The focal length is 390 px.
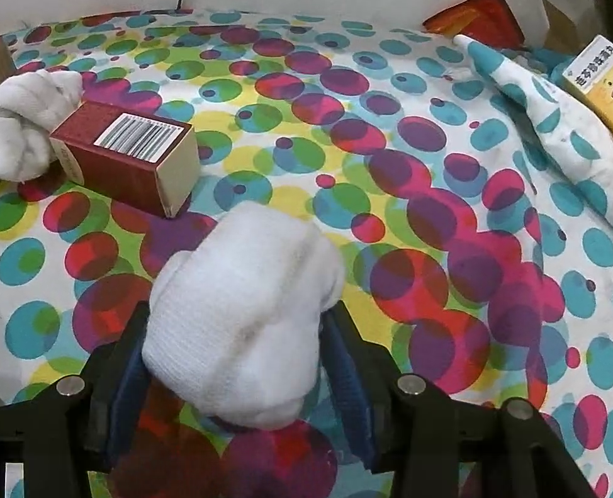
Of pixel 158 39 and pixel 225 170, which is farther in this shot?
pixel 158 39

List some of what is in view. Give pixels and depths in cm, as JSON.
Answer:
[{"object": "red box", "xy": [128, 157], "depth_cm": 12.9}, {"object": "dotted cloth", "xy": [430, 226], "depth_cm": 16.1}, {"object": "rolled white sock", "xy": [250, 314], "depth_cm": 8.5}]

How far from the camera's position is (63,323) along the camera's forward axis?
0.119 m

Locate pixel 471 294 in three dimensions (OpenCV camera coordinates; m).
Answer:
(0.065, 0.019, 0.142)

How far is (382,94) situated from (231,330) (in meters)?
0.180

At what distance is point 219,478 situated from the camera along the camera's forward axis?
10.0cm

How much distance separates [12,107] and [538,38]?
15.83 inches

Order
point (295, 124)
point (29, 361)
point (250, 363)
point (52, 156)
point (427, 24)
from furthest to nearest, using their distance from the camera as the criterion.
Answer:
point (427, 24), point (295, 124), point (52, 156), point (29, 361), point (250, 363)

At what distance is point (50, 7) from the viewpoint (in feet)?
0.798

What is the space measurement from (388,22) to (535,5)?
14.4 cm

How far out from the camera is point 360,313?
0.136 metres

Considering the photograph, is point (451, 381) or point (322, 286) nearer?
point (322, 286)

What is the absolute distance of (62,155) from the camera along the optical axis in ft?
0.457

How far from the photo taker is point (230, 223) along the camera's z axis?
3.92 inches

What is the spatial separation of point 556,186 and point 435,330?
124 millimetres

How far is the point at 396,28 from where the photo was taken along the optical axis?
27.2 cm

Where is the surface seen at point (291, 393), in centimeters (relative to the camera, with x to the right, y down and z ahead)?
(-0.3, 3.3, 8.5)

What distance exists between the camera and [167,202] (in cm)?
14.2
